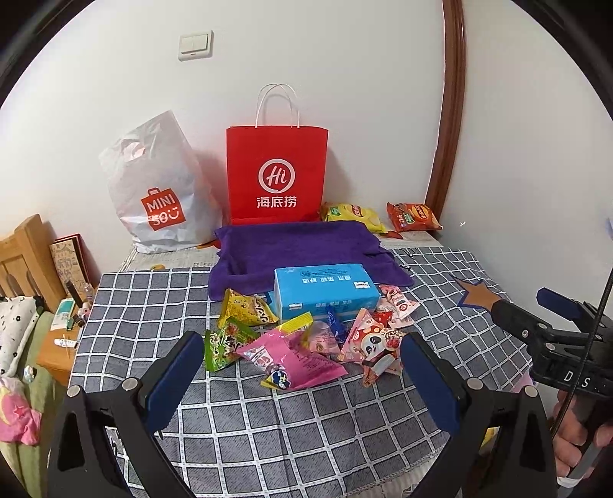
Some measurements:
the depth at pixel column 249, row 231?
0.553 metres
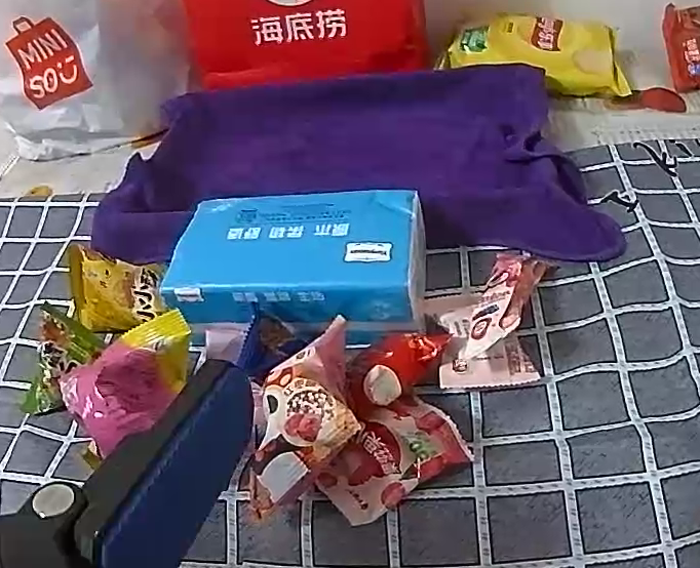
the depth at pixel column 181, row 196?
0.527 metres
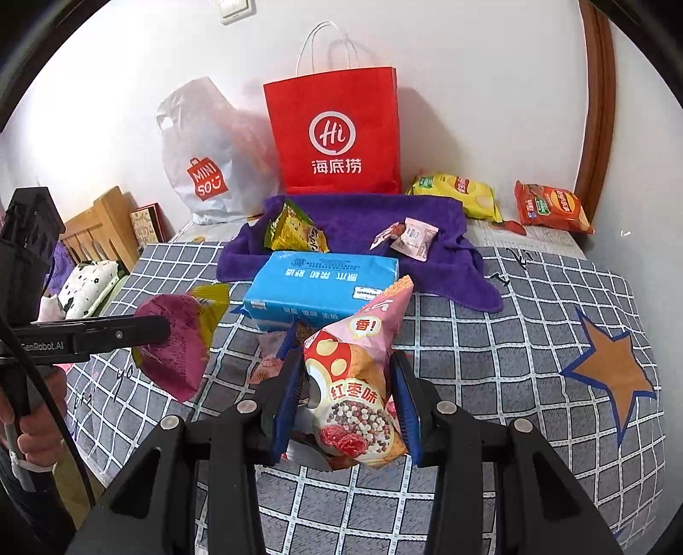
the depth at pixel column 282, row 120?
0.396 metres
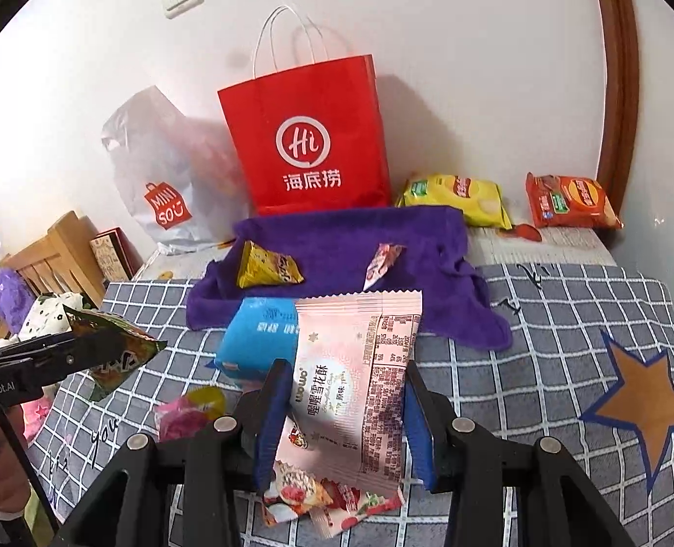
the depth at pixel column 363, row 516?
0.168 metres
